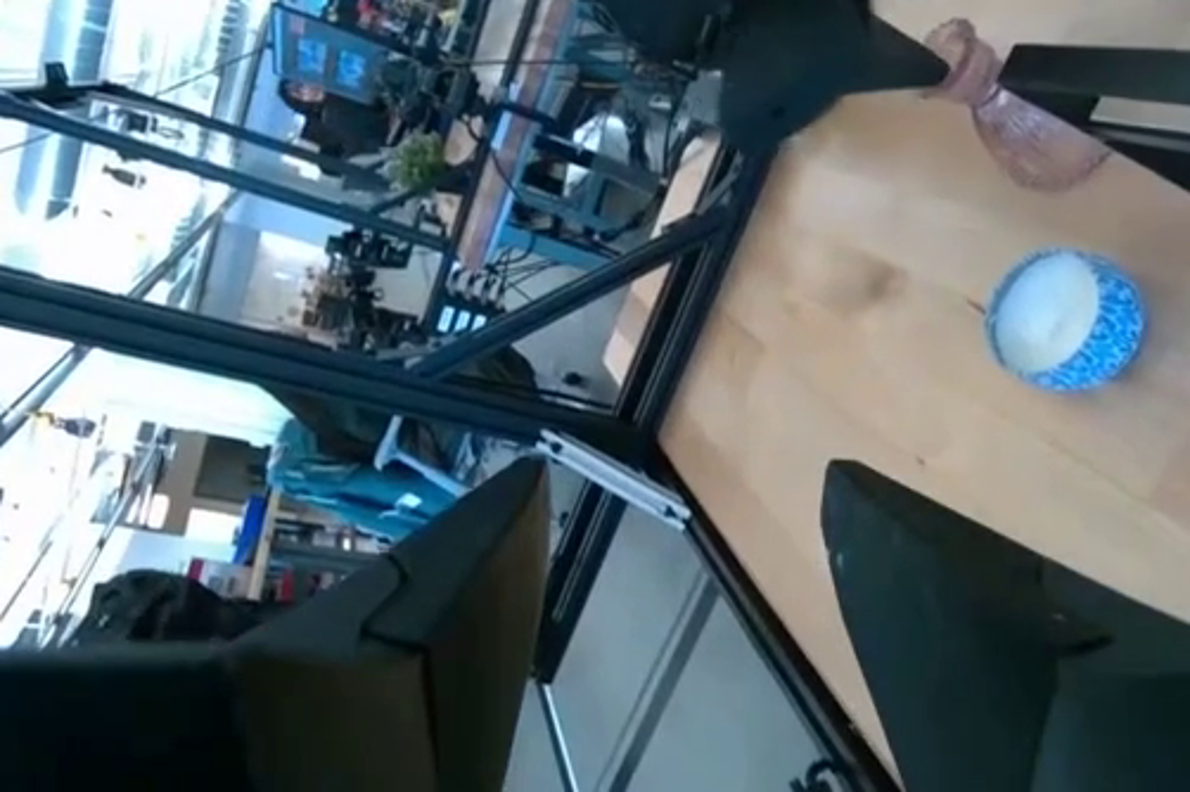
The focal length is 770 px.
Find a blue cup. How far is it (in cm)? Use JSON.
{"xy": [1065, 321], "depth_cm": 33.1}
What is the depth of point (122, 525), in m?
4.151
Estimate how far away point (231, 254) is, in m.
3.756
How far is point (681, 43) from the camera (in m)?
0.582
